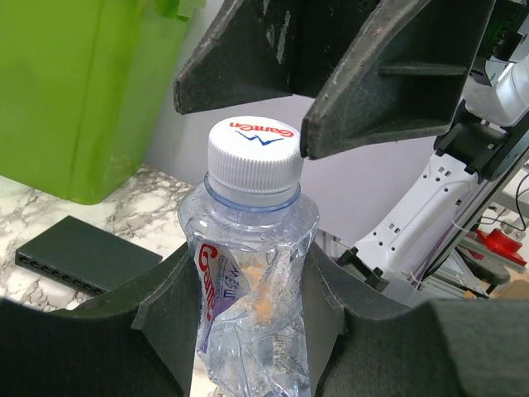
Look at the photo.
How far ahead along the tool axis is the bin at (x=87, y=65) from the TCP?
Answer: about 34.7 cm
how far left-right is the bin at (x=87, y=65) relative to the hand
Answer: 24.1 cm left
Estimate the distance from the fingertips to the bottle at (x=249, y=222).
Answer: about 4.6 cm
